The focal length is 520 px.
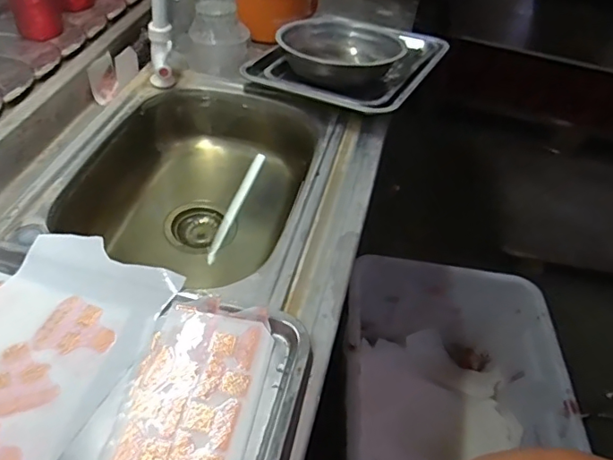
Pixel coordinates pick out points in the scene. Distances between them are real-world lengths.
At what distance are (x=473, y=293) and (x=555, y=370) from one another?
22.8 centimetres

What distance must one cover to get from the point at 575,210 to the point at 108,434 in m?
1.70

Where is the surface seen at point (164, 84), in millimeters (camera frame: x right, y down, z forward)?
(-235, -231, 853)

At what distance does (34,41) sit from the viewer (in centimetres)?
87.1

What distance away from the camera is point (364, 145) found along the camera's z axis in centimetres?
77.6

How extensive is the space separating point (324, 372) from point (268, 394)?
61mm

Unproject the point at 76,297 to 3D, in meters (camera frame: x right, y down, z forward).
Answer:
(-0.237, 0.070, 0.504)

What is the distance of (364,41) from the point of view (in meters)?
0.91

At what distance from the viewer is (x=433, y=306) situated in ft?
4.14

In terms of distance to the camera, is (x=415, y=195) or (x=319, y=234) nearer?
(x=319, y=234)

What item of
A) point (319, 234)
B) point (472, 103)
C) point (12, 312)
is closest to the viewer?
point (12, 312)

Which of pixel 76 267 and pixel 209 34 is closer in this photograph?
pixel 76 267

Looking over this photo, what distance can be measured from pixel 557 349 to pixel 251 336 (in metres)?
0.85

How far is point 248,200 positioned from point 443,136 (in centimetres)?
128.5

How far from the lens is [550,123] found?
201.8cm

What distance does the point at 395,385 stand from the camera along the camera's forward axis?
50.49 inches

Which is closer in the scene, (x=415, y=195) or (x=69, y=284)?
(x=69, y=284)

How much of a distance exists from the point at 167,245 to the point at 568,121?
1.72 meters

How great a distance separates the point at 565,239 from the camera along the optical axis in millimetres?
1727

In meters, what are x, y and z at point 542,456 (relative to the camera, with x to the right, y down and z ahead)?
(0.142, 0.139, 0.317)

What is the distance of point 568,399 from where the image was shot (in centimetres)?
100.9

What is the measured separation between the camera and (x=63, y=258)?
0.52 metres

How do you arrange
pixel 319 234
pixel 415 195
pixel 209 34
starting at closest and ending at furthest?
pixel 319 234 < pixel 209 34 < pixel 415 195
